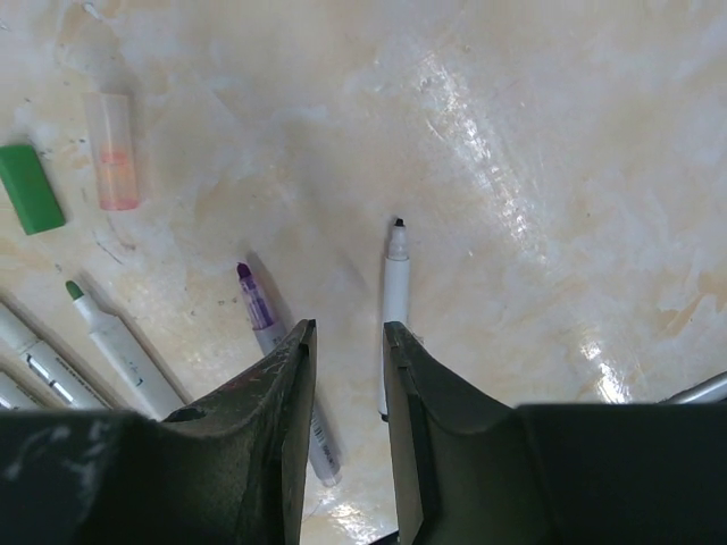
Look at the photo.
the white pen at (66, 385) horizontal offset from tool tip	Left: 11.7 cm
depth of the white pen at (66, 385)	17.8 cm
